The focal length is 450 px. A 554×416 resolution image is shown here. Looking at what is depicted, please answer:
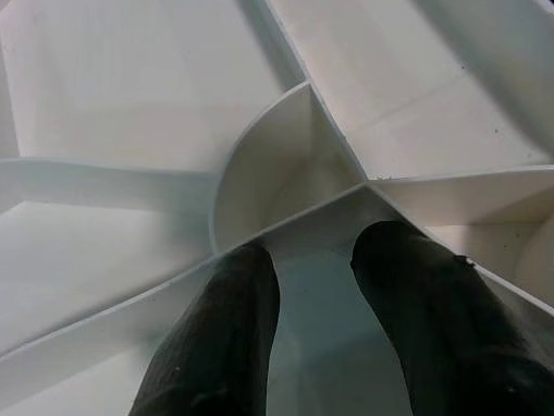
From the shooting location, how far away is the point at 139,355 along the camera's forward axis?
0.128 metres

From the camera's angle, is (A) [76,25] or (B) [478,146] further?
(A) [76,25]

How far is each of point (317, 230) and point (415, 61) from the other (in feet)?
0.221

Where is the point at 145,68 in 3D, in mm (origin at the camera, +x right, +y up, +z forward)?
(-53, 56, 175)

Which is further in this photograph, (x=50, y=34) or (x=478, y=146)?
(x=50, y=34)

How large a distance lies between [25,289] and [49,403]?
40 mm

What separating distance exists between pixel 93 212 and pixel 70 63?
0.245 feet

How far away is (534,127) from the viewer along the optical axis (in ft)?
0.376

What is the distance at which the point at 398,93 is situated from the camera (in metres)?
0.133

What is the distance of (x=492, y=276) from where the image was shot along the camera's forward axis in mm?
87

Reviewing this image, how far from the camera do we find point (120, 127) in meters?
0.167

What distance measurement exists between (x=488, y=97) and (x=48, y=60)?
0.183 meters

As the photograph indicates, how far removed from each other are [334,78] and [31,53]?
151 mm

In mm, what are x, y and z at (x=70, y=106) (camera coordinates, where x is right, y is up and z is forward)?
(-86, 42, 181)

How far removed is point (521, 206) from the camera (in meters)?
0.110

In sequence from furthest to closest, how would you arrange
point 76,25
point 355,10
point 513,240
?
1. point 76,25
2. point 355,10
3. point 513,240

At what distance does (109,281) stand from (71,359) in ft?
0.083

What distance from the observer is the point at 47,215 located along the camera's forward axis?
0.167 metres

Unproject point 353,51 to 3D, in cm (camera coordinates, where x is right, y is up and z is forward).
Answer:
(2.5, 5.1, 14.2)

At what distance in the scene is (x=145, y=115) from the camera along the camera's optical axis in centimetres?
16.5

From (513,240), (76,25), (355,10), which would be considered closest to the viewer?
(513,240)

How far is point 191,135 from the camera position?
15.3cm

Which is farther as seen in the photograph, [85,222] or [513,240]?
[85,222]
